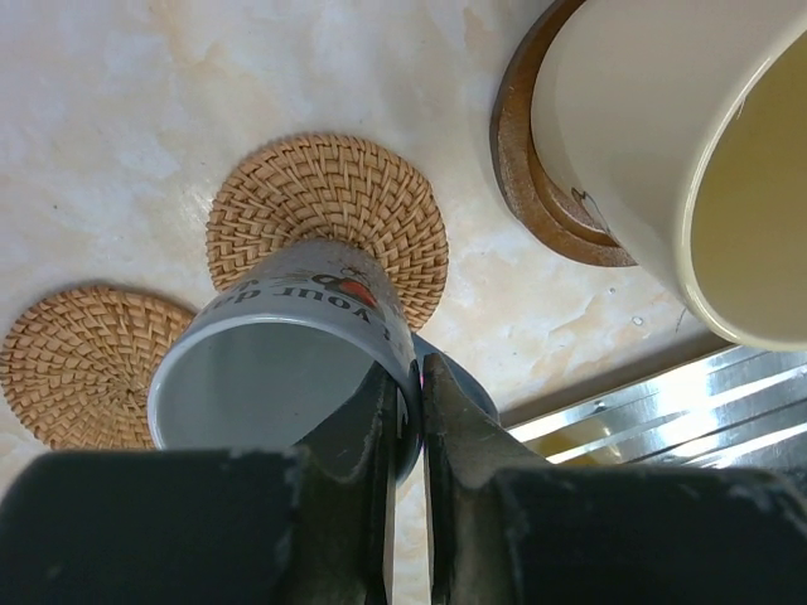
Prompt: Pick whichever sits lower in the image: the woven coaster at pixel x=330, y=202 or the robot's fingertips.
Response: In the image, the robot's fingertips appear lower than the woven coaster at pixel x=330, y=202.

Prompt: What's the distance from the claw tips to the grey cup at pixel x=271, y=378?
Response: The grey cup at pixel x=271, y=378 is 1.8 in away.

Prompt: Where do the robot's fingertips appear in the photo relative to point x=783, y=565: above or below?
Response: The robot's fingertips appear above point x=783, y=565 in the photo.

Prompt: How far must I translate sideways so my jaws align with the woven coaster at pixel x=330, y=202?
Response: Close to 1.3 in left.

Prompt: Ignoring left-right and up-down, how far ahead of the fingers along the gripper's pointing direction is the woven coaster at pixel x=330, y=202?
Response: About 2.7 in along the axis.

